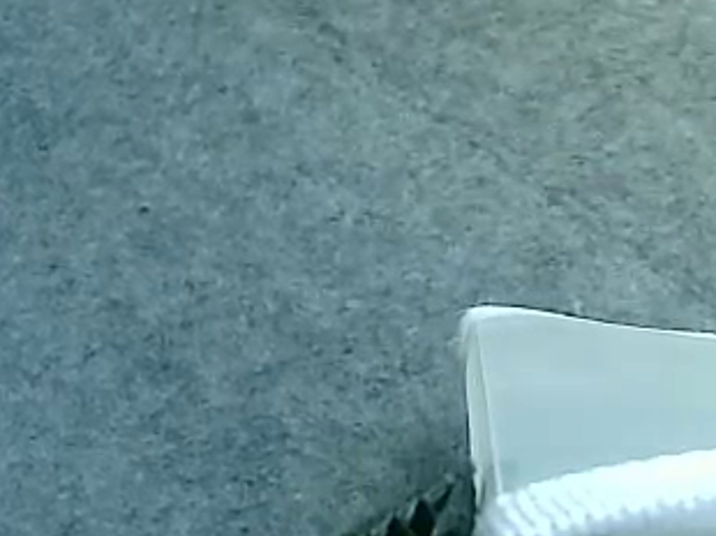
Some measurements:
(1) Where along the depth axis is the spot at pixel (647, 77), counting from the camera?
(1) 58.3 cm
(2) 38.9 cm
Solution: (2)
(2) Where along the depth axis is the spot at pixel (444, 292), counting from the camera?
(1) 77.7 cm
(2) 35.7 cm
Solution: (2)
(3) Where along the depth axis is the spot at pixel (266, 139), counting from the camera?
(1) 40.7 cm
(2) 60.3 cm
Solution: (1)
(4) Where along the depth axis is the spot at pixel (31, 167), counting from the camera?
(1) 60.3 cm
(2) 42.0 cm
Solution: (2)
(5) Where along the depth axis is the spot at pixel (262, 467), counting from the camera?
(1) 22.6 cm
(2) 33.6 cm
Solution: (2)
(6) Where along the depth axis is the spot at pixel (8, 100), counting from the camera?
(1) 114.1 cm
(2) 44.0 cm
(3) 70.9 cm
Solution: (2)
